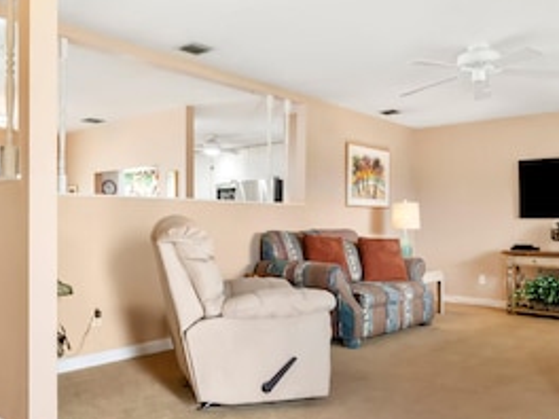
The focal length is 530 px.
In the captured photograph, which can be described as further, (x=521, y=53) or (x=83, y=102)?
(x=83, y=102)

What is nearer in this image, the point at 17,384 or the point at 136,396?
the point at 17,384

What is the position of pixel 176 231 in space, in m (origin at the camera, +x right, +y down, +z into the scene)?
(-0.56, 0.13, 2.93)

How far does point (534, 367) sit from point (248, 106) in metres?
4.01

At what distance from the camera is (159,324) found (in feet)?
14.1

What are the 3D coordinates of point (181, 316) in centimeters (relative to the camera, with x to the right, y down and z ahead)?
(-52, 58, 284)

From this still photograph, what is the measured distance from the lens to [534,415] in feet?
8.95

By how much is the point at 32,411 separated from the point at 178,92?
4.01 m

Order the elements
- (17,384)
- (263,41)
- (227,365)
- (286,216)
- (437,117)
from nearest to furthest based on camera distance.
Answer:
(17,384) → (227,365) → (263,41) → (286,216) → (437,117)

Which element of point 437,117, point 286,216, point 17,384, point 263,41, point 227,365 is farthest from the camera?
point 437,117

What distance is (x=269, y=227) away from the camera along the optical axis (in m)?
5.34

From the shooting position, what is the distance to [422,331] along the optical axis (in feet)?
16.2

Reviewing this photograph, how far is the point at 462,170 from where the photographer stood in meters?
6.97

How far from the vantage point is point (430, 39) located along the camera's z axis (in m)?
3.91

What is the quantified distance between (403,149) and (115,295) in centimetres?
457

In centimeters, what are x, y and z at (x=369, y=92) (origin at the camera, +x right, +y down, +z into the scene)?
(93, -119, 546)

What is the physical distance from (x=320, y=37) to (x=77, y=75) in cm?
246

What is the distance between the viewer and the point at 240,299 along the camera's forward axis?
2861 mm

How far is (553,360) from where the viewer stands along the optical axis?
12.6 feet

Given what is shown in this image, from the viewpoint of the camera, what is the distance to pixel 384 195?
6787 mm

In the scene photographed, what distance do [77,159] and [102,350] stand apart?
5.20 m

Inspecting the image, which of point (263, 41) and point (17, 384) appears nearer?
point (17, 384)

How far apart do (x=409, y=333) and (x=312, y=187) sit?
1.91m
